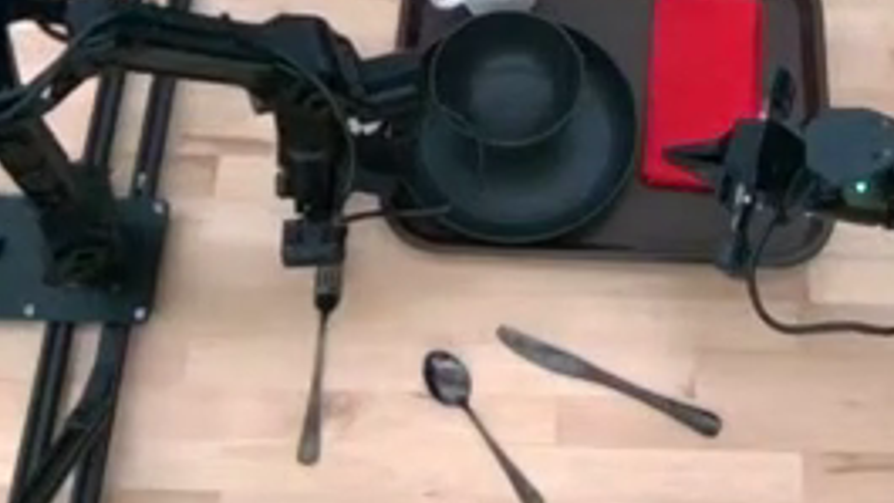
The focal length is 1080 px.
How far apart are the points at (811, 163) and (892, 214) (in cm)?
7.4
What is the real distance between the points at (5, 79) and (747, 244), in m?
0.565
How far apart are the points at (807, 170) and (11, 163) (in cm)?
61.1
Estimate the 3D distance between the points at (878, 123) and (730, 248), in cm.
16.4
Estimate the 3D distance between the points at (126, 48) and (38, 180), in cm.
18.6
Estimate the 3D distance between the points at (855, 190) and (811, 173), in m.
0.066
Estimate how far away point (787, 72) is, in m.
0.908
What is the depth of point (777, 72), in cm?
90.3
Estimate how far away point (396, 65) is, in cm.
93.5
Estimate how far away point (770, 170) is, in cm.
84.5
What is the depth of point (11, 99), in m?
0.691
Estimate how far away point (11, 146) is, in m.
0.779
